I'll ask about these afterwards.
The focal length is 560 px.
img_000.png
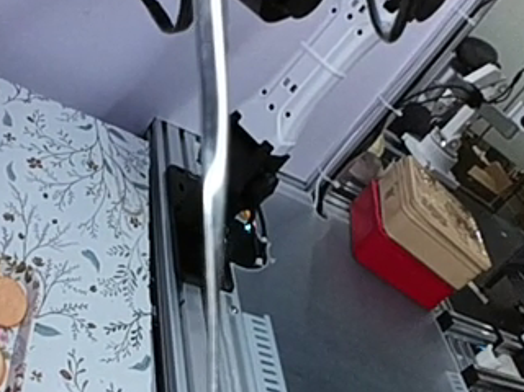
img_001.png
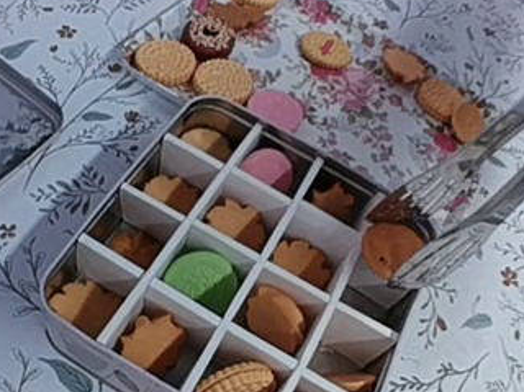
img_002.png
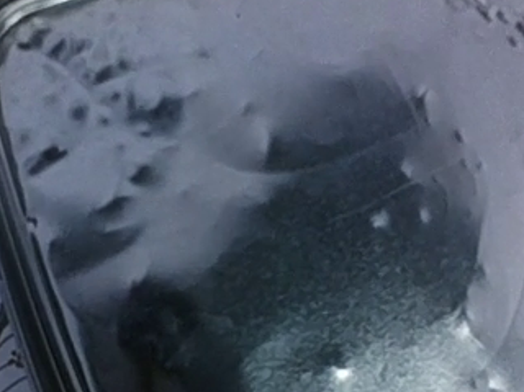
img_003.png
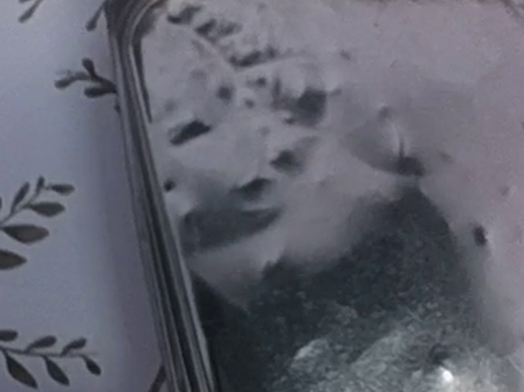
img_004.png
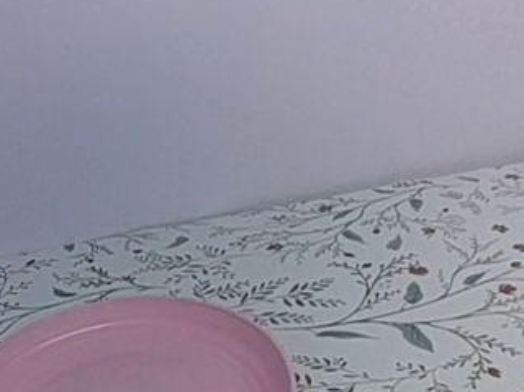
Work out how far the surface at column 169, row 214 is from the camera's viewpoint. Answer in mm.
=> around 546 millimetres
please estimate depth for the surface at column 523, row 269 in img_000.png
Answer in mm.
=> around 3642 millimetres
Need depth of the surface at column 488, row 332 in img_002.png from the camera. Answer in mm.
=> around 133 millimetres
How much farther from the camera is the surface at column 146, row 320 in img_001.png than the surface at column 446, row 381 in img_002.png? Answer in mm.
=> 155 millimetres
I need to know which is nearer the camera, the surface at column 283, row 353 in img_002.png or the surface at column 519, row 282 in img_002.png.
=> the surface at column 283, row 353 in img_002.png
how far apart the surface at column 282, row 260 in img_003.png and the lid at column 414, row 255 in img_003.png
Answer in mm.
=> around 31 millimetres
